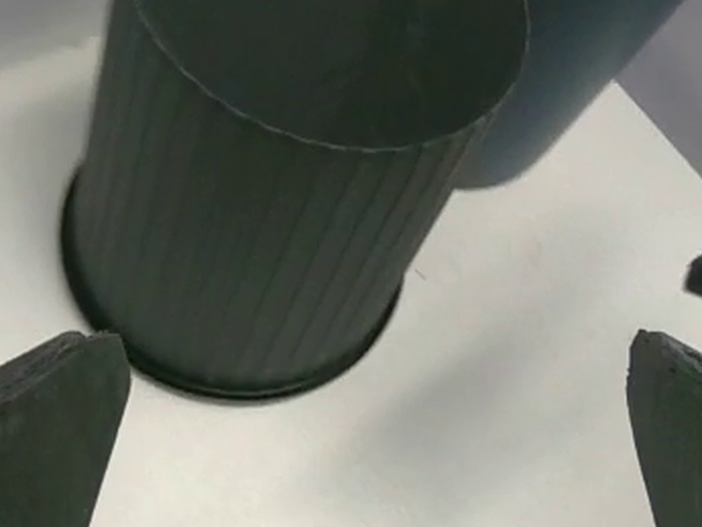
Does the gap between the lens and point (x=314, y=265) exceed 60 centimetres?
No

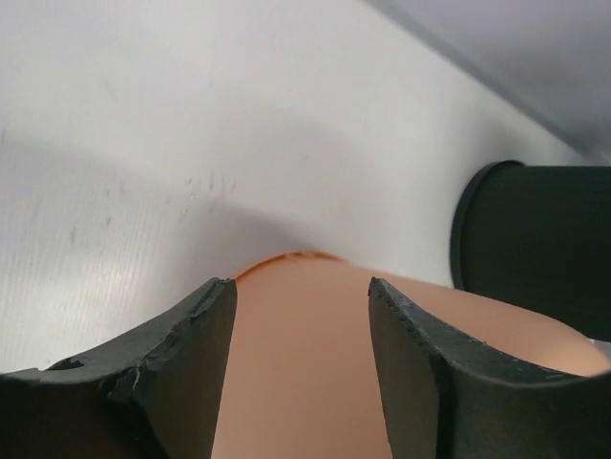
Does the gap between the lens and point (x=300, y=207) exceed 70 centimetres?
No

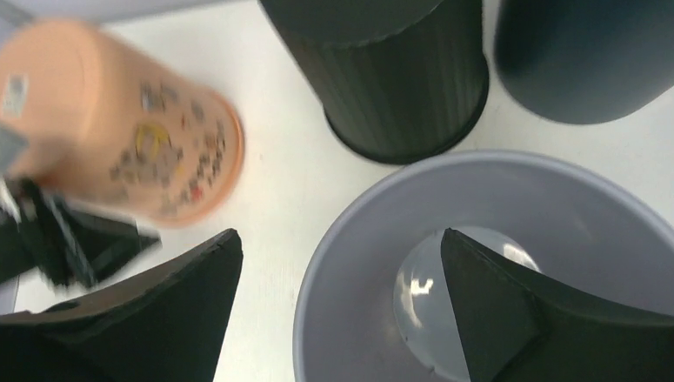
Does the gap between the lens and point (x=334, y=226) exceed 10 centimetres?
Yes

